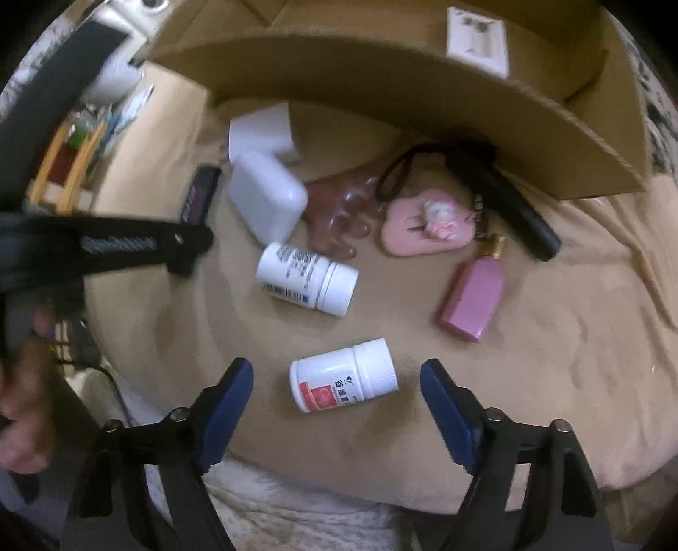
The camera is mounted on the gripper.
Need depth of point x=256, y=315 from the camera. Give it in inches. Roughly is fine.
Answer:
6
Tell me the distance from the viewpoint to point x=434, y=183. Give it in inches. Roughly is fine.
Answer:
5
Find which of point x=326, y=307 and point x=293, y=230 lies farther from the camera.
Answer:
point x=293, y=230
Depth reading at point x=396, y=299? Give it in inches. Roughly is fine.
Answer:
5
